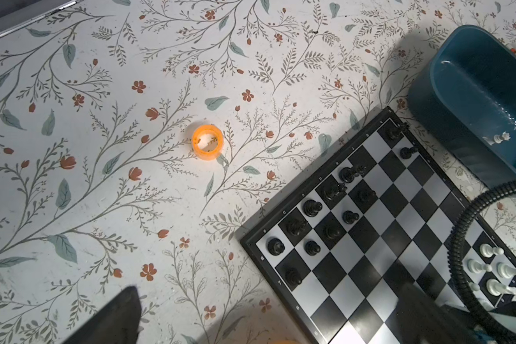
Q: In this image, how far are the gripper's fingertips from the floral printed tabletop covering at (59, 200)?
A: Approx. 12 inches
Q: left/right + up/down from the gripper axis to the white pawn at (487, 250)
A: 12 inches to the right, then 7 inches down
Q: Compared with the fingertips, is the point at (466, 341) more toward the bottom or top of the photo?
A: Bottom
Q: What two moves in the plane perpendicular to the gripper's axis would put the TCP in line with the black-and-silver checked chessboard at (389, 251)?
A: 6 inches to the right, then 7 inches down
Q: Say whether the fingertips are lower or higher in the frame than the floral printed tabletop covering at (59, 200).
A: Lower
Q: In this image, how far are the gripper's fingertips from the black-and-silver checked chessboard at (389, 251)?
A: Approx. 11 inches
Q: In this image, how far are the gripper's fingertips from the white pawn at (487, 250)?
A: Approx. 15 inches
